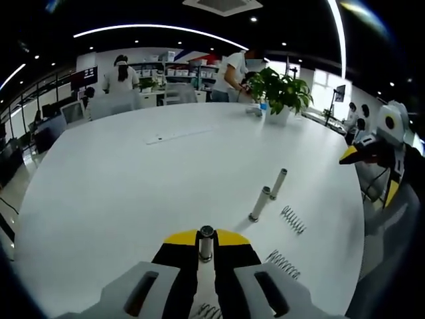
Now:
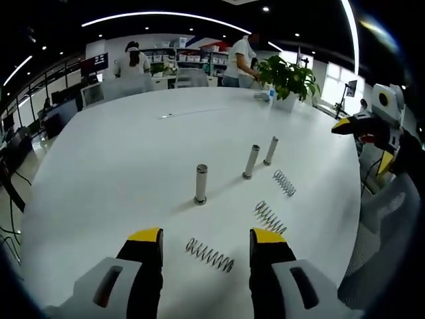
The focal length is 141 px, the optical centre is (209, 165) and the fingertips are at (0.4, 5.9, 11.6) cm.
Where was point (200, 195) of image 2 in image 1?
[205, 253]
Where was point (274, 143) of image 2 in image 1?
[282, 176]
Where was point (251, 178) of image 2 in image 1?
[258, 220]
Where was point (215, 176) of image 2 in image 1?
[218, 217]
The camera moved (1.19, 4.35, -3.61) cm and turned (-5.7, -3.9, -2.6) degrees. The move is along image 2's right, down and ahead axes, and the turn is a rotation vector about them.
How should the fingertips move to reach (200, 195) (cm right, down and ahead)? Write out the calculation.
In image 1: (205, 253)
Lens distortion: too large to triangulate
Depth ≈ 17.2 cm
Right of the camera = (x − centre x) × depth / focal length = (200 − 209) × 17.2 / 141 = -1.1 cm
Down from the camera = (y − centre y) × depth / focal length = (195 − 165) × 17.2 / 141 = 3.7 cm
Offset = (right, down, depth) − fingertips = (-1.1, 3.7, 17.2) − (0.4, 5.9, 11.6) = (-1.5, -2.2, 5.6) cm
Between the fingers? no
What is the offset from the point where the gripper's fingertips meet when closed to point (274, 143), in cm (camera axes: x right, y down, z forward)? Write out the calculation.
In image 1: (282, 176)
Lens distortion: too large to triangulate
Depth ≈ 23.1 cm
Right of the camera ≈ 11.7 cm
Down from the camera ≈ -3.9 cm
Offset = (right, down, depth) − fingertips = (11.7, -3.9, 23.1) − (0.4, 5.9, 11.6) = (11.3, -9.8, 11.5) cm
Between the fingers? no
